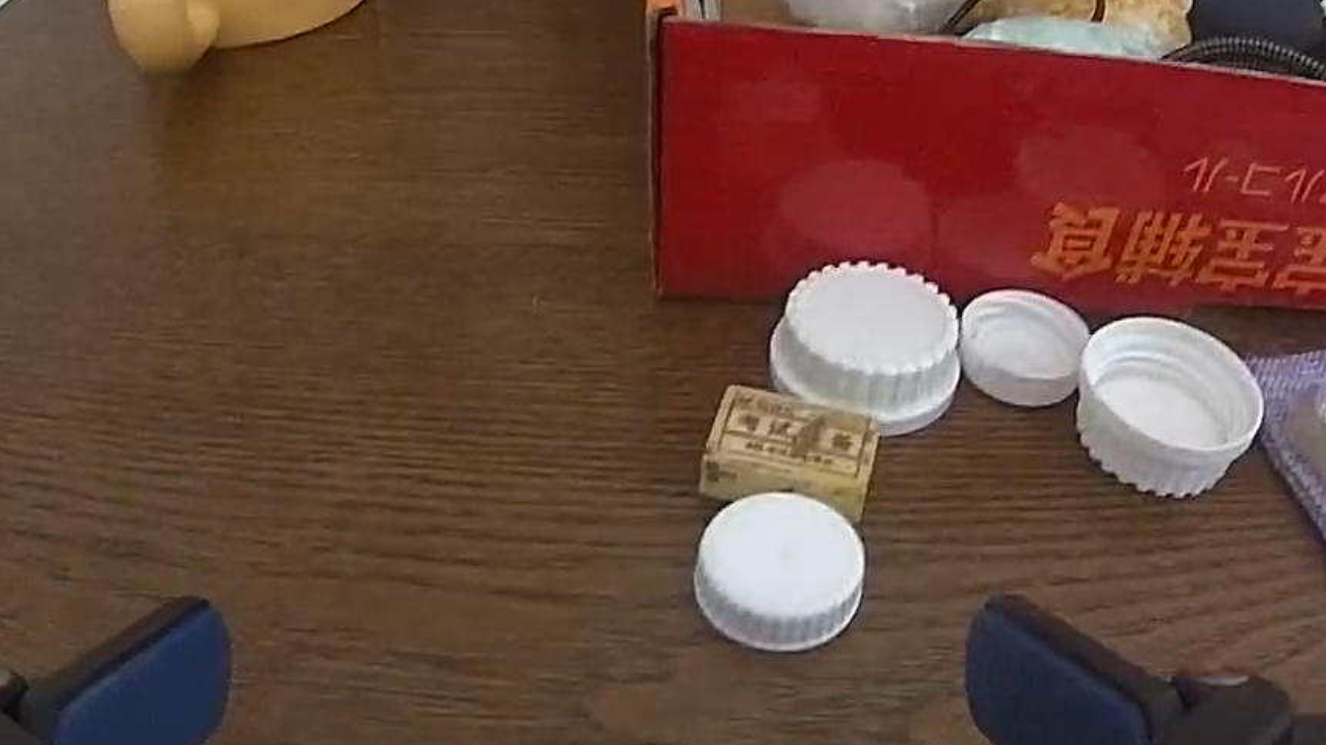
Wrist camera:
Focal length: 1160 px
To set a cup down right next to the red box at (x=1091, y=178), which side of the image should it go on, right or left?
right
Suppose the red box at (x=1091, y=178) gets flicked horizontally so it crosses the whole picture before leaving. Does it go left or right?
left
